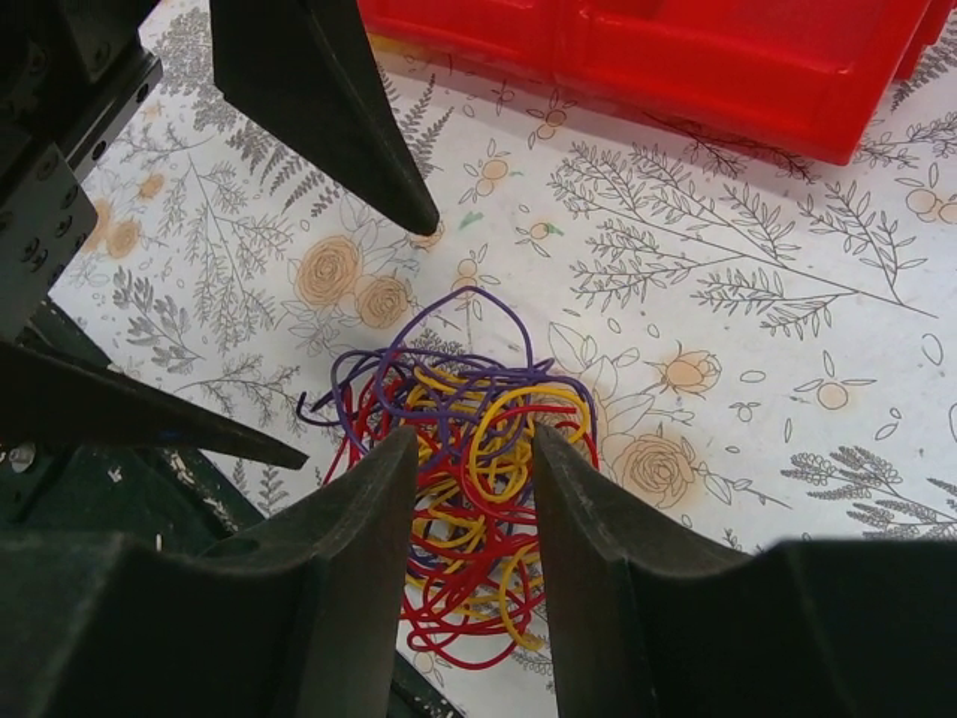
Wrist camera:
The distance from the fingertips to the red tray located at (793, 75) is 16.1 cm.
